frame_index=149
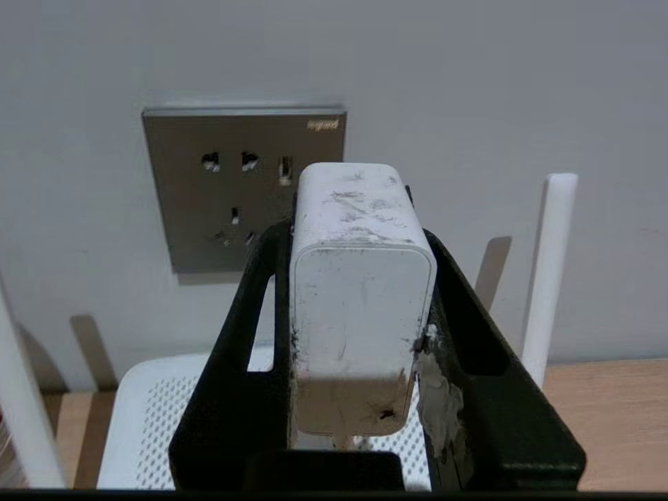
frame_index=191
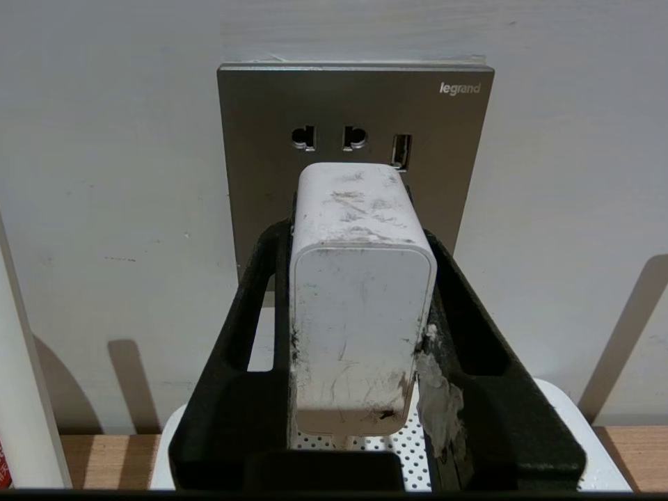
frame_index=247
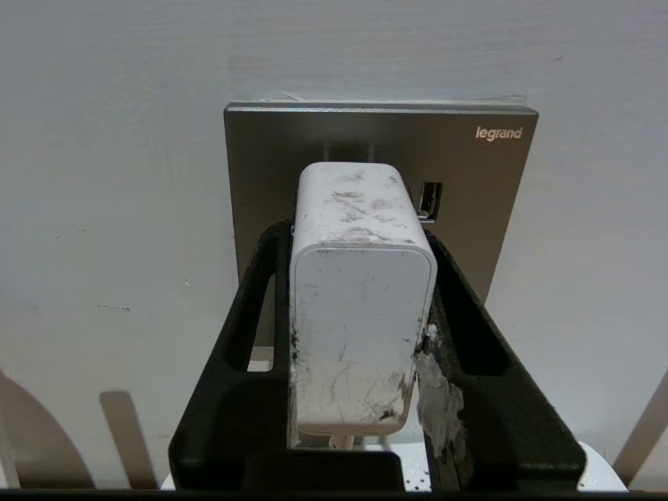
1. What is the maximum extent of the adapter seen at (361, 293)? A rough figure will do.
Roughly 3 in.
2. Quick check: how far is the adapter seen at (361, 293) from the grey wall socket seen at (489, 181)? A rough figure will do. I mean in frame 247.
Around 3 in, point to point.
